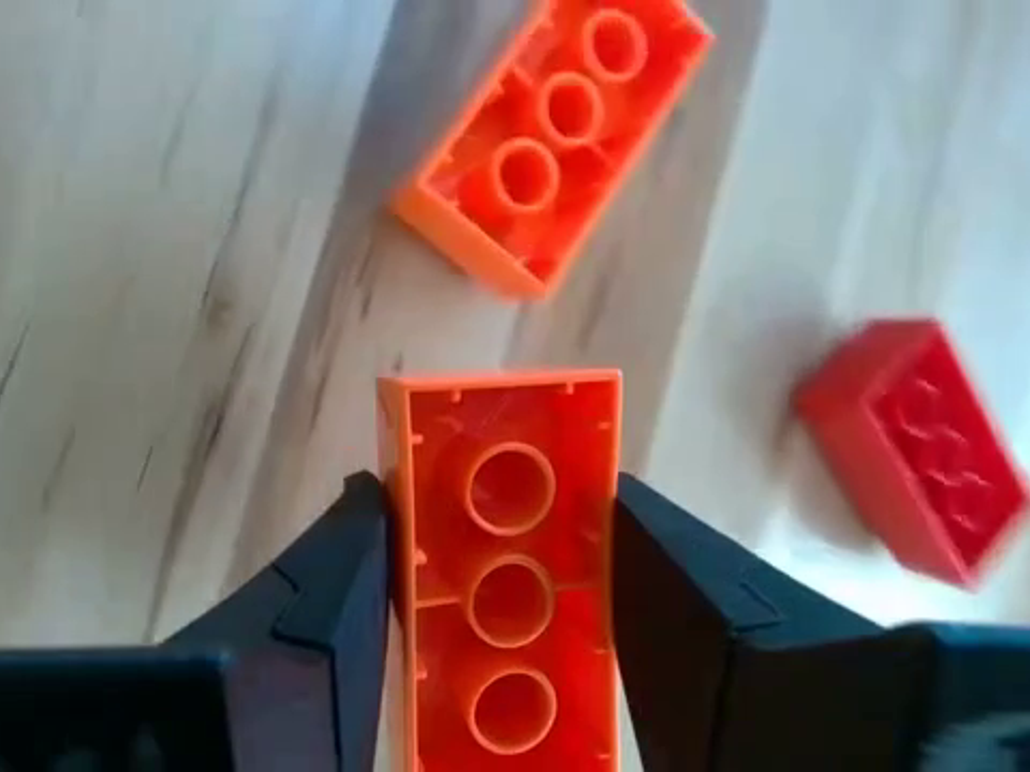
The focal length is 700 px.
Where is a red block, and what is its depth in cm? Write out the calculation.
Position in the image: (887, 404)
Edge pixels: (851, 337), (981, 564)
Apparent size = √((981 − 851)² + (564 − 337)²) = 262 px
Actual size ≈ 6.8 cm
Depth = focal length × actual size / apparent size = 700 × 6.8 / 262 = 18.2 cm
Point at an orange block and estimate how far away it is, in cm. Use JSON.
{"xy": [501, 440], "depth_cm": 9.4}
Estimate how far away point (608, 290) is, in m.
0.16
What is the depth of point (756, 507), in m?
0.18
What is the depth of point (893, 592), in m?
0.20
